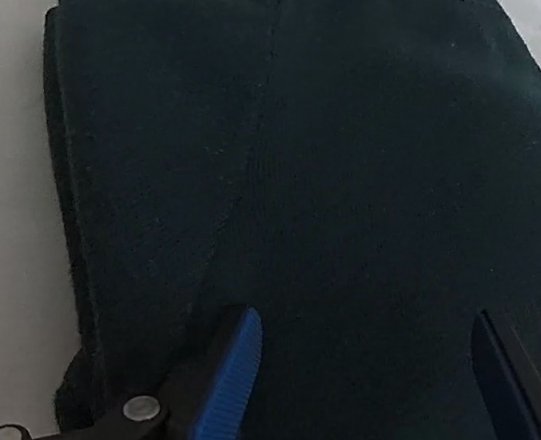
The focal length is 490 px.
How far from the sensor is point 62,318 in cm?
12.6

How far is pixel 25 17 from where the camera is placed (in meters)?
0.168

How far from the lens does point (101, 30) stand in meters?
0.142

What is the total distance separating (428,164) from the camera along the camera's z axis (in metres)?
0.157

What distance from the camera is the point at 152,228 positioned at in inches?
4.70

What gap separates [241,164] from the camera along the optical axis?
13.4cm

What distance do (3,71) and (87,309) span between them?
0.324 feet

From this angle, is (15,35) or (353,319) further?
(15,35)

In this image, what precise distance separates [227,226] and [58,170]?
0.061m

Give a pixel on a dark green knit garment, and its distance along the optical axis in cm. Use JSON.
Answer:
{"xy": [331, 147], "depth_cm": 14.8}

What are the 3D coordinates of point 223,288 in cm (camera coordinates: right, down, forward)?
(-1.2, 1.6, 11.8)

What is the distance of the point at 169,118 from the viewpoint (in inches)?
5.32

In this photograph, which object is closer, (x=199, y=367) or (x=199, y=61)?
(x=199, y=367)

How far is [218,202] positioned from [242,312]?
0.101 feet

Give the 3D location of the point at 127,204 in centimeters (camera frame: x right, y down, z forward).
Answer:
(-3.6, -0.3, 12.0)

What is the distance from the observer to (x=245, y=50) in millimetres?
157

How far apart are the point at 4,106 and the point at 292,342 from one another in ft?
0.402

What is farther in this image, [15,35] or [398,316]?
[15,35]
